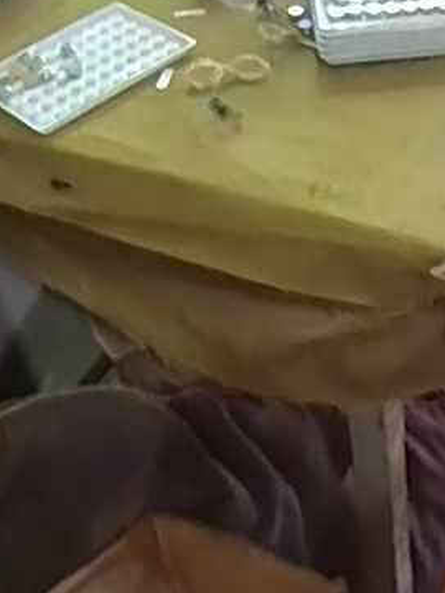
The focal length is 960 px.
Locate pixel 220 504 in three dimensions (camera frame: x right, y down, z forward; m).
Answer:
(0.000, 0.187, 0.921)

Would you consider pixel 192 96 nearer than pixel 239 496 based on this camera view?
Yes

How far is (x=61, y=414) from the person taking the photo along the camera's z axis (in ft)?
2.97

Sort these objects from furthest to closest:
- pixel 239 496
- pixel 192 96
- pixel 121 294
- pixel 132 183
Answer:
pixel 239 496 > pixel 121 294 > pixel 192 96 > pixel 132 183

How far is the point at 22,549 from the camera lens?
912mm

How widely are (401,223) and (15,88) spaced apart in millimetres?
306

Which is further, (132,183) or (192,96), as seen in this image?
(192,96)

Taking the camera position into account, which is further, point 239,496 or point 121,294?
point 239,496

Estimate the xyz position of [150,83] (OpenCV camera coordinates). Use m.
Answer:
(-0.050, -0.146, 0.653)

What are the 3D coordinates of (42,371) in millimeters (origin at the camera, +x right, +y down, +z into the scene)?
(-237, 95, 1332)

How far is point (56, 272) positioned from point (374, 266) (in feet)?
1.16

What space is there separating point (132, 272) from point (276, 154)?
195mm

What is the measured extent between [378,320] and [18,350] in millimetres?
811

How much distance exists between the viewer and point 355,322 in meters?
0.58

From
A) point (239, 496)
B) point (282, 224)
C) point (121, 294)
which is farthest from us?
point (239, 496)

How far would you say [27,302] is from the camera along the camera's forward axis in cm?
127.6

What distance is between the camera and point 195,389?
975mm

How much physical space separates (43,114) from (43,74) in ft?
0.15

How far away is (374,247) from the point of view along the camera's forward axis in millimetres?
497

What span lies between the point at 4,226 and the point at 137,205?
0.27 m

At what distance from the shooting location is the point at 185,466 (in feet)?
3.05

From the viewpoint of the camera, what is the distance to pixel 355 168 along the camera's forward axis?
553 mm

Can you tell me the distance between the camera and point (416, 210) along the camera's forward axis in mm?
516
